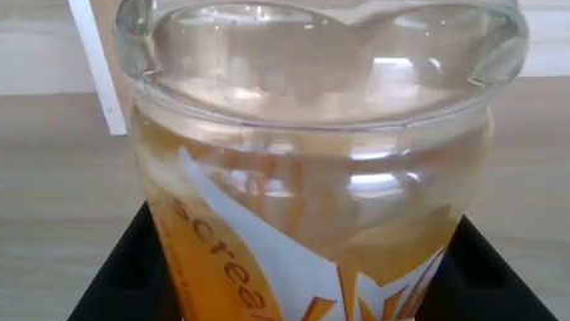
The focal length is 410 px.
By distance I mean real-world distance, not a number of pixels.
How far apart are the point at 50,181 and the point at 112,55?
11.6 cm

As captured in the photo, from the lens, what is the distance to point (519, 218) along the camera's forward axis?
0.249 m

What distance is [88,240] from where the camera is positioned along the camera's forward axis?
24.8cm

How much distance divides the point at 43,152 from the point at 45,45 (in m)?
0.138

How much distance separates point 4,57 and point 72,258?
0.307m

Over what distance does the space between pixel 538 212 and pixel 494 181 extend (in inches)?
1.30

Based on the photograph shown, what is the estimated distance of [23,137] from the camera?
0.366 meters

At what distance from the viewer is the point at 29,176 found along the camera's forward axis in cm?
31.2

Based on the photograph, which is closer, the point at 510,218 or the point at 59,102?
the point at 510,218

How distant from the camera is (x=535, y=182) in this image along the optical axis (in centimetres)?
27.3

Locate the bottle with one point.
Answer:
(321, 207)

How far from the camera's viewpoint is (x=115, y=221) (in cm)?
26.0

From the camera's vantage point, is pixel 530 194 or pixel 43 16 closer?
pixel 530 194

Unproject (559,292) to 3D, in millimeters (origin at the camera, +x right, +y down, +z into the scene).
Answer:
(139, 67, 211)

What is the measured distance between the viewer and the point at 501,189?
0.883 ft

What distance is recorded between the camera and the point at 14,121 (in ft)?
1.291

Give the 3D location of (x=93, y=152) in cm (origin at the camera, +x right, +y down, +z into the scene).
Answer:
(-15.9, -0.6, 33.3)
